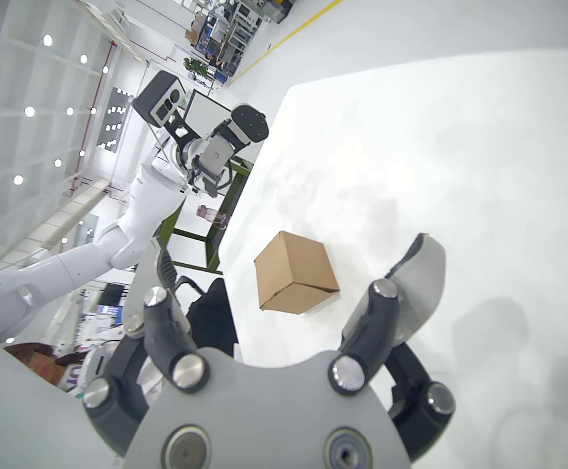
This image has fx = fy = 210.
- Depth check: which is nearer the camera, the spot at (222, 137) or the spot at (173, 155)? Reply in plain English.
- Comparing how far the spot at (222, 137) and the spot at (173, 155) are from the camera, the nearer is the spot at (222, 137).
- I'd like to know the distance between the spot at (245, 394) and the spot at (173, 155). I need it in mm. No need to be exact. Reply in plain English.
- The actual distance between the spot at (245, 394) and the spot at (173, 155) is close to 403 millimeters.
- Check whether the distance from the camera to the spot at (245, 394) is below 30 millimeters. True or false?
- false
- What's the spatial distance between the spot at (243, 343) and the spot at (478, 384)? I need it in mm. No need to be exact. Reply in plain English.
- The estimated distance from the spot at (478, 384) to the spot at (243, 343) is 420 millimeters.
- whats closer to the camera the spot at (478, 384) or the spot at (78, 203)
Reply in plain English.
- Out of the spot at (478, 384) and the spot at (78, 203), closest to the camera is the spot at (478, 384).
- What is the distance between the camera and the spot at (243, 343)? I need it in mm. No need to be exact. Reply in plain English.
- Along the camera's viewing axis, the spot at (243, 343) is 463 millimeters out.
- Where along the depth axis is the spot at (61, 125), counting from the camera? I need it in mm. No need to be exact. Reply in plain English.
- The spot at (61, 125) lies at roughly 4539 millimeters from the camera.
